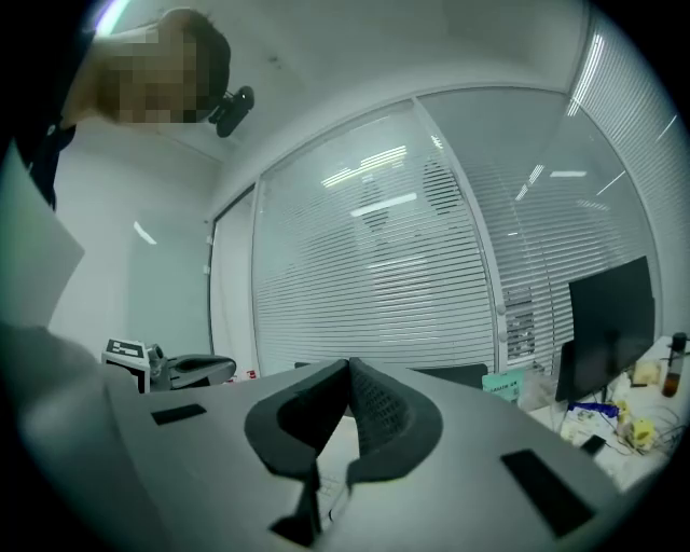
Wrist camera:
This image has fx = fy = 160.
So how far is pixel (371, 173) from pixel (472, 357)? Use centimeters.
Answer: 95.9 cm
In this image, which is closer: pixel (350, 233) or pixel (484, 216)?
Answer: pixel (484, 216)
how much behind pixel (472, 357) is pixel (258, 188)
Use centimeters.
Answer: 71.3 cm
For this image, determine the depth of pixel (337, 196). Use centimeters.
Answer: 84.4 cm
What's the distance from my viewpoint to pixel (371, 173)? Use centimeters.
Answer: 77.4 cm
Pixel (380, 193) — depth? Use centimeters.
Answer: 74.0 cm
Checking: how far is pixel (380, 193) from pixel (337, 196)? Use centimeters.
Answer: 23.7 cm
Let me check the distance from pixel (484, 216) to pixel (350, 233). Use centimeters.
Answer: 59.5 cm
